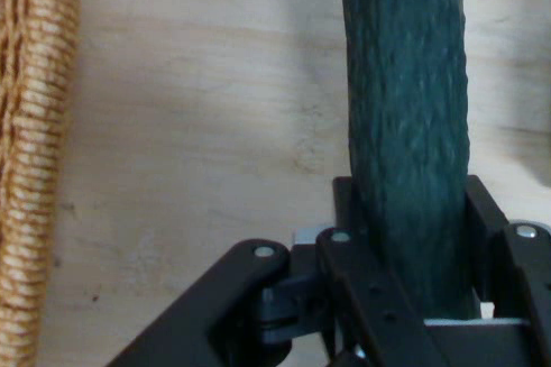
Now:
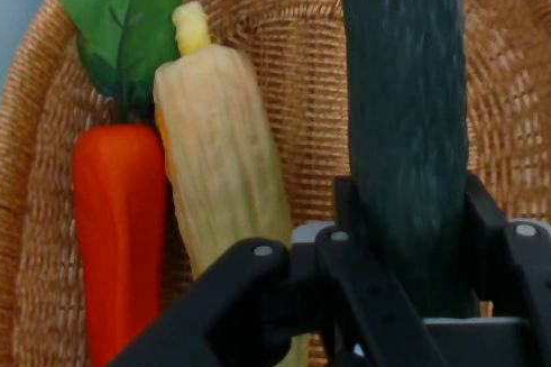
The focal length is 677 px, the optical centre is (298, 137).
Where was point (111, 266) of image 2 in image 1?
out of view
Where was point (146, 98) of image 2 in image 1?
out of view
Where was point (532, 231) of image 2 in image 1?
on the gripper
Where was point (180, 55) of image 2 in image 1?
out of view
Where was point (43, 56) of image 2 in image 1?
out of view
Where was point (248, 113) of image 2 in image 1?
out of view
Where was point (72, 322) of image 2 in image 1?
out of view
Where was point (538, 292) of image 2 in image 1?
on the gripper
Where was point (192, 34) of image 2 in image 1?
out of view
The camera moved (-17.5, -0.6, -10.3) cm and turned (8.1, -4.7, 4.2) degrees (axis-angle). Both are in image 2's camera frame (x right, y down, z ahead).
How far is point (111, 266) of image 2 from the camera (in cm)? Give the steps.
Same point in image 1: out of view, so can't triangulate
Estimated depth: about 31.3 cm
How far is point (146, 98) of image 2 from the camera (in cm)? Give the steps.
Same point in image 1: out of view, so can't triangulate
Estimated depth: about 33.5 cm
